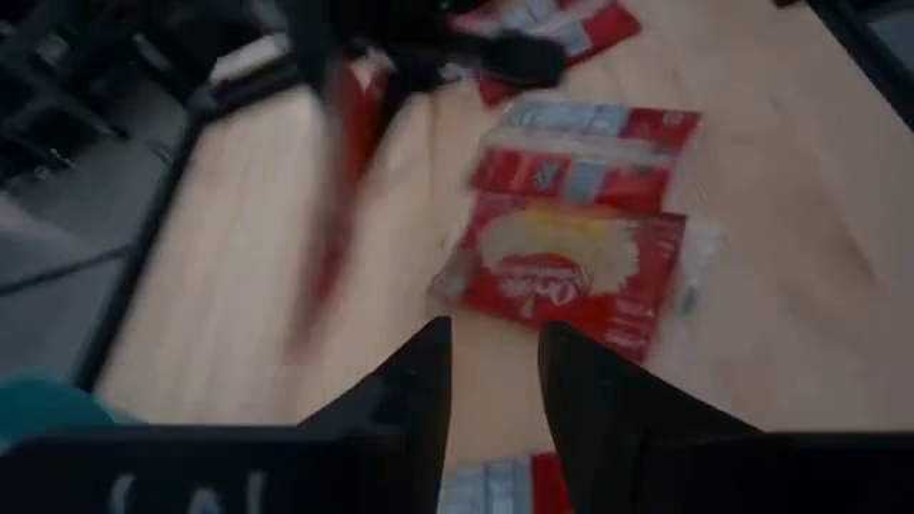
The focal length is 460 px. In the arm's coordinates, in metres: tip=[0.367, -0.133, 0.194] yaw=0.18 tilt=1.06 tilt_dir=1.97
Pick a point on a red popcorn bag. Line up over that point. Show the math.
Red popcorn bag: at (550, 261)
Spot straight below the gripper: (604, 499)
Gap right in the picture: about -0.007 m
Gap up in the picture: about 0.142 m
Picture right, in the arm's axes = (cos(yaw), sin(yaw)) = (cos(0.18), sin(0.18)) = (0.984, 0.179)
Picture up, in the arm's axes = (-sin(yaw), cos(yaw)) = (-0.179, 0.984)
Move = gap right * picture right + gap up * picture up = -0.007 * (0.984, 0.179) + 0.142 * (-0.179, 0.984) = (-0.032, 0.138) m
New position = tip + move = (0.367, -0.133) + (-0.032, 0.138) = (0.335, 0.005) m
Length of the move = sqrt((-0.032)^2 + 0.138^2) = 0.142 m
Lined up before moving (within 0.02 m)? 0.142 >= 0.02, so no
